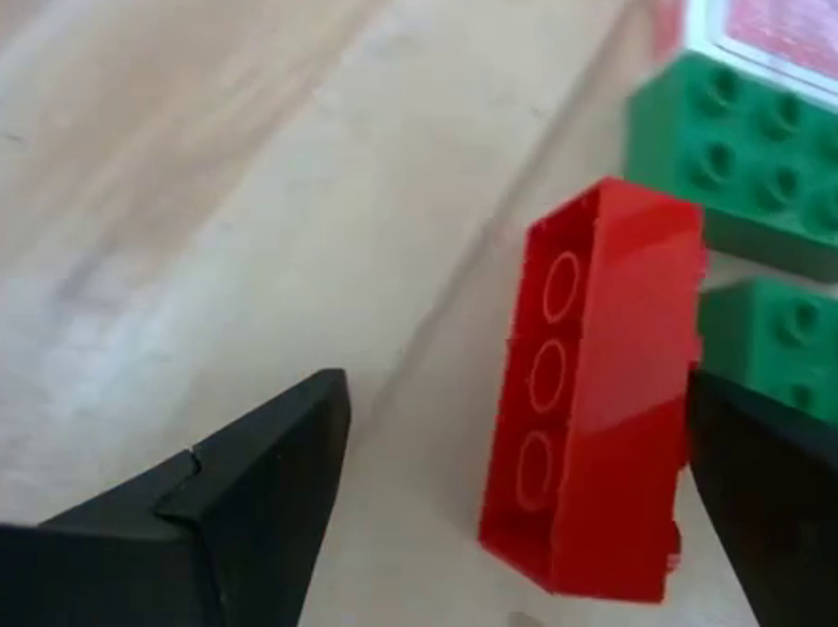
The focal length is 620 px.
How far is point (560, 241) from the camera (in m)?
0.113
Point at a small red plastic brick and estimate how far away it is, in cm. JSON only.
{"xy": [579, 525], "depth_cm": 8.8}
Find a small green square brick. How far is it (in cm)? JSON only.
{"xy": [793, 341], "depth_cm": 11.8}
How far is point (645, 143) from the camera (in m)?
0.132
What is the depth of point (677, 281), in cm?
9.7
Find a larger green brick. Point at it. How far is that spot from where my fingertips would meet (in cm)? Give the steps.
Where the fingertips would meet: pixel (523, 399), depth ≈ 11.0 cm
Larger green brick: pixel (797, 175), depth ≈ 12.5 cm
Forward = object depth - fingertip depth = 12.5 - 11.0 = 1.5 cm
Right of the fingertips ≈ 5.8 cm
Down from the fingertips ≈ -4.3 cm
Total distance = √(forward² + right² + down²) = √(1.5² + 5.8² + (-4.3)²) = 7.4 cm
